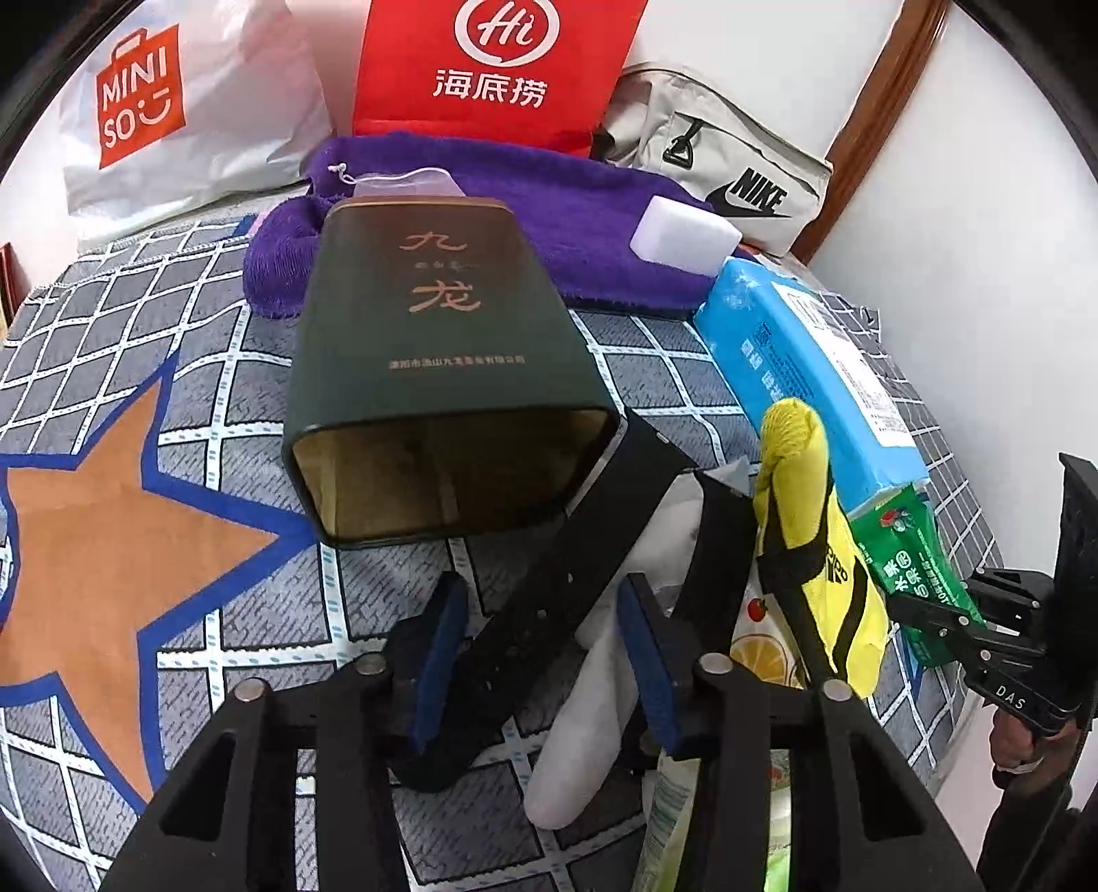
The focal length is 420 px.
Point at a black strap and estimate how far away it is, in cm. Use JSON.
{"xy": [497, 673], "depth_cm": 10.1}
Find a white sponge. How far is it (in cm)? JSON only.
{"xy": [680, 237], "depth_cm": 25.9}
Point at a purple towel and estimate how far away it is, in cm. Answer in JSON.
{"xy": [577, 208], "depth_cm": 30.4}
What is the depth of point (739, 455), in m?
0.195
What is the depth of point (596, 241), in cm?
27.5
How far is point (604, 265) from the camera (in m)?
0.196
